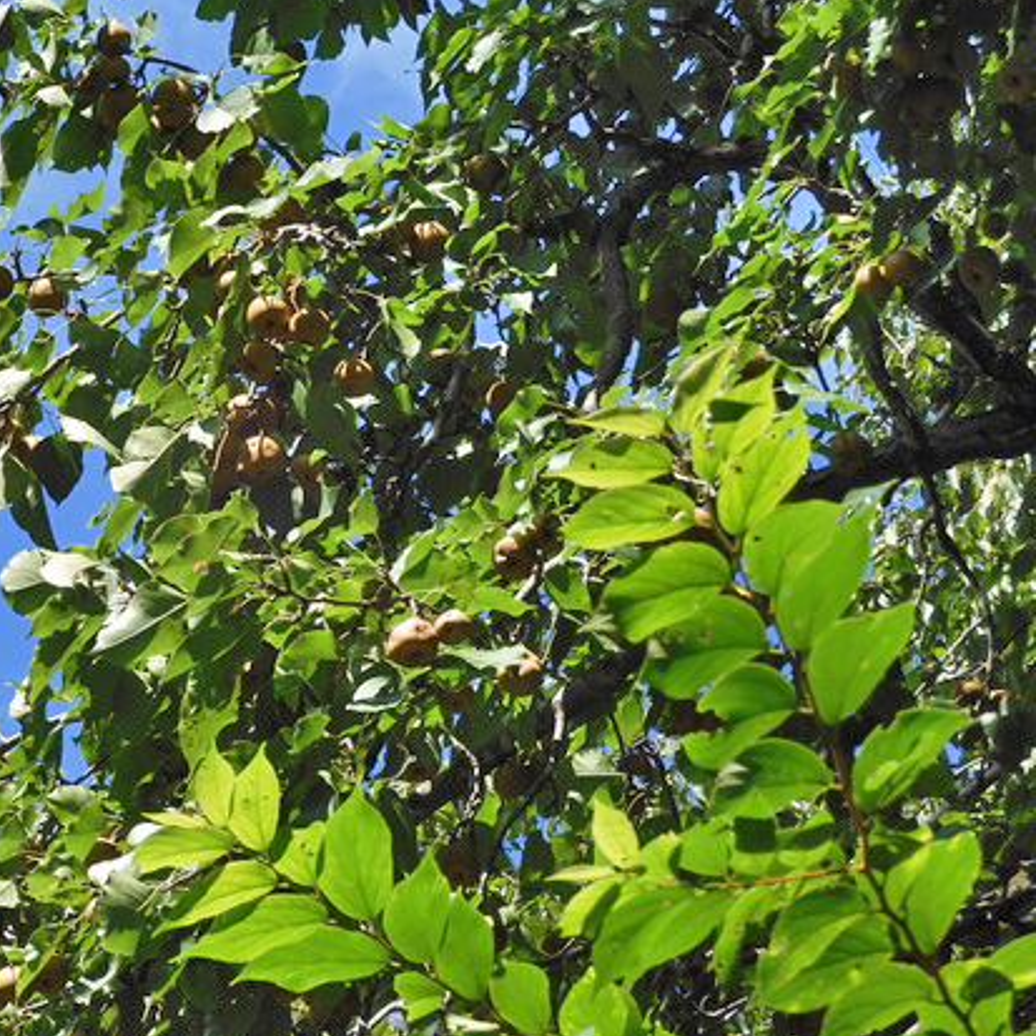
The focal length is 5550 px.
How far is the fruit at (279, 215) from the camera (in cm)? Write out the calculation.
Opposite edges: (258, 226), (305, 207)
Actual span ≈ 5.4 cm
Apparent span = √((305 - 258)² + (226 - 207)²) = 51 px
Depth = focal length · actual span / apparent span = 5550 · 5.4 / 51 = 587.6 cm
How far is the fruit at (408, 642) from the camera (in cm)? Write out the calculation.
Opposite edges: (384, 643), (439, 643)
Actual span ≈ 6.6 cm
Apparent span = 439 - 384 = 55 px
Depth = focal length · actual span / apparent span = 5550 · 6.6 / 55 = 666.0 cm
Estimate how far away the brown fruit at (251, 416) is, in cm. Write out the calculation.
Opposite edges: (226, 413), (282, 413)
Actual span ≈ 6.8 cm
Apparent span = 282 - 226 = 56 px
Depth = focal length · actual span / apparent span = 5550 · 6.8 / 56 = 673.9 cm
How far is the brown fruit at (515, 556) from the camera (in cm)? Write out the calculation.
Opposite edges: (515, 531), (515, 582)
Actual span ≈ 5.1 cm
Apparent span = 582 - 531 = 51 px
Depth = focal length · actual span / apparent span = 5550 · 5.1 / 51 = 555.0 cm
